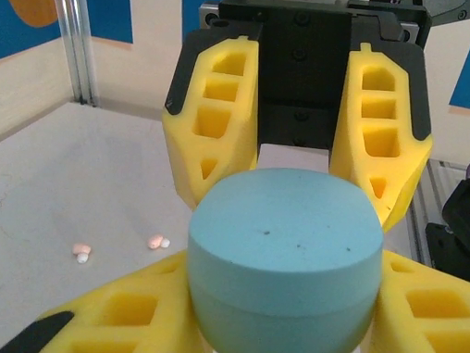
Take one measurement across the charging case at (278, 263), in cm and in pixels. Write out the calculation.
Actual size ≈ 3.7 cm
Edges: (187, 263), (381, 263)
Size in pixels = 381 - 187 = 194 px
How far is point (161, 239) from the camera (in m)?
0.47
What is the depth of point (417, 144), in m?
0.10
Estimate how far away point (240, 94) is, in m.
0.11
